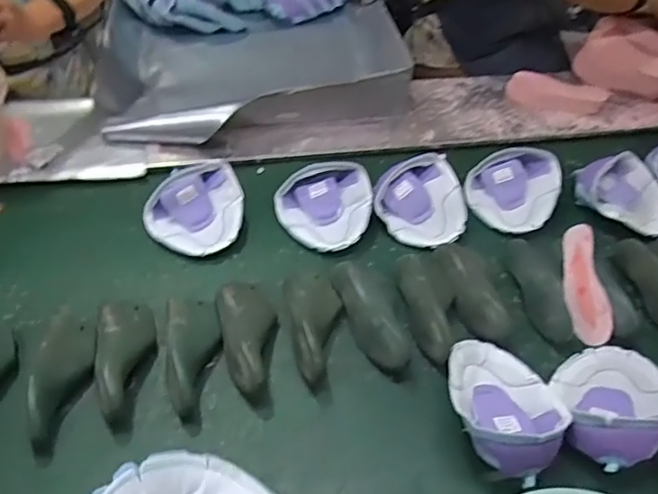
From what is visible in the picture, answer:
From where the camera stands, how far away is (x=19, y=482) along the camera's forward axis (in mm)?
734

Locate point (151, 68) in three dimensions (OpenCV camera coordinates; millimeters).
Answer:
(-411, -414, 1317)

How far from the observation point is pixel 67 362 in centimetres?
79.8

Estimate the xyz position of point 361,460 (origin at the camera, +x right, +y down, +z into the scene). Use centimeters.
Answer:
(4.4, 29.2, 78.1)

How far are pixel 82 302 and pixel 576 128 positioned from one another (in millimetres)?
1074

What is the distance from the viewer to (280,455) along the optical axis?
77.7 cm

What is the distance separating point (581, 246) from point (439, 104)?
50.5 centimetres

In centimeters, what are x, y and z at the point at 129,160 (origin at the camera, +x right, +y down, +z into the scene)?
(-39.7, -17.1, 112.9)

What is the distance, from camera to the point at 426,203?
1075 millimetres

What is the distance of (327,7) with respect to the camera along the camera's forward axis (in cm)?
148.3

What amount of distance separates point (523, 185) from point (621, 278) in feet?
0.799

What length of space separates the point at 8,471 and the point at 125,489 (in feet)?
1.582

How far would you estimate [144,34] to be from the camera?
1407 millimetres

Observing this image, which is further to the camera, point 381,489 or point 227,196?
point 227,196

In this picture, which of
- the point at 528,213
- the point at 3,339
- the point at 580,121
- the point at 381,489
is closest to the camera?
the point at 381,489

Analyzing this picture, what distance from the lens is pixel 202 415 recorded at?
2.649 feet

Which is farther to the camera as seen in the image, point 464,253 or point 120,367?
point 464,253

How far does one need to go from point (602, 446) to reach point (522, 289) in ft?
0.946

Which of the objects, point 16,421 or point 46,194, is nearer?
point 16,421

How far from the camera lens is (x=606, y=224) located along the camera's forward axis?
3.555ft

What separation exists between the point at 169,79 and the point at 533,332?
953 millimetres

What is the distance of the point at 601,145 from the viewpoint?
1.304 metres

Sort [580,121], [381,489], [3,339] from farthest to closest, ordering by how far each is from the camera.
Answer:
[580,121]
[3,339]
[381,489]
